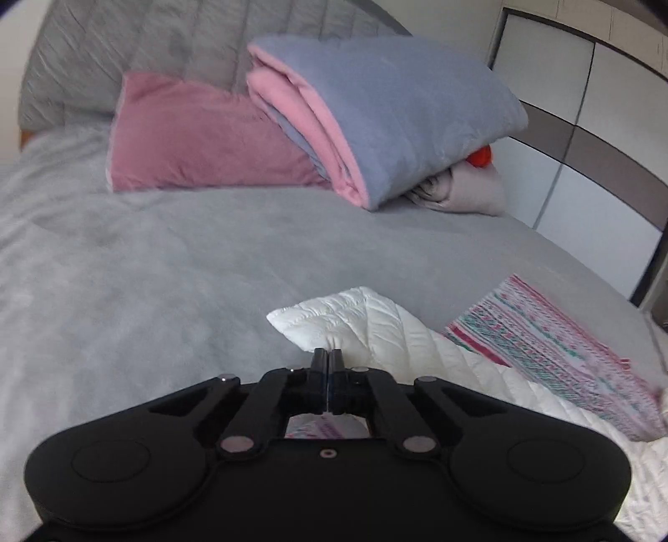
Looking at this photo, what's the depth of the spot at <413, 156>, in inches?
approximately 21.0 inches
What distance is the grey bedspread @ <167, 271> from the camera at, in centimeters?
approximately 23.9 centimeters
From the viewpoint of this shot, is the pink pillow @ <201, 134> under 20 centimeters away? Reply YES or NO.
NO
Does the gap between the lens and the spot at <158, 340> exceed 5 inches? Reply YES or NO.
YES
